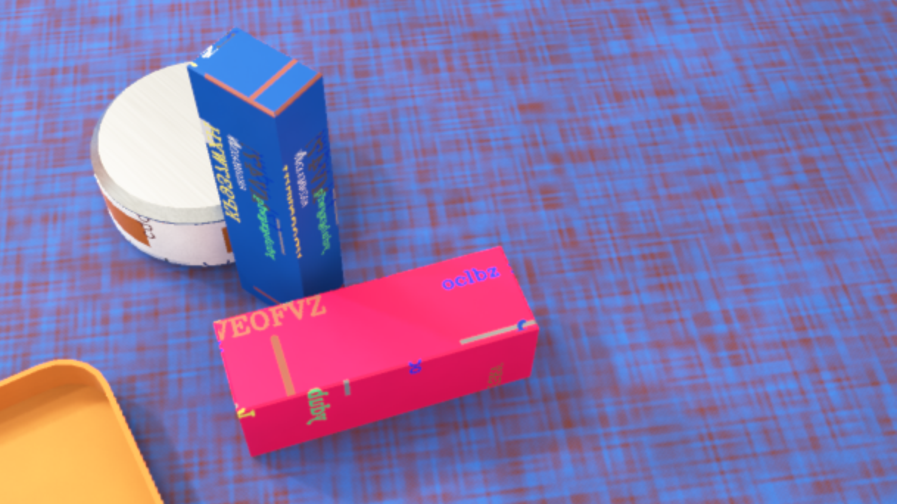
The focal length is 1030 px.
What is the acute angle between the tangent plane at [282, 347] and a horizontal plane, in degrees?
0 deg
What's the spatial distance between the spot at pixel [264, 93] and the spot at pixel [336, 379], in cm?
9.6 cm
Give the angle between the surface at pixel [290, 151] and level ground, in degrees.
90 deg
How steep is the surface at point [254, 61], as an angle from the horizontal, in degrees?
0 deg
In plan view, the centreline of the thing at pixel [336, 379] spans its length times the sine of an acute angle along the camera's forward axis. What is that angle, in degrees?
19 deg
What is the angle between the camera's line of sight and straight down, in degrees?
37 deg
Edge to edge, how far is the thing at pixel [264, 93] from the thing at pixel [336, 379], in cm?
0.7 cm
